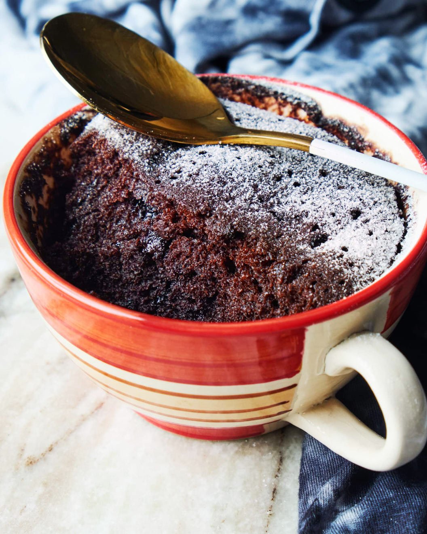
Q1. Give me the range from the camera to the chocolate mug cake. [mm] Just the number.
A1. 195

Q2. If you measured the chocolate mug cake with a tape, what would you get along its longest side in mm? Just the number.
A2. 96

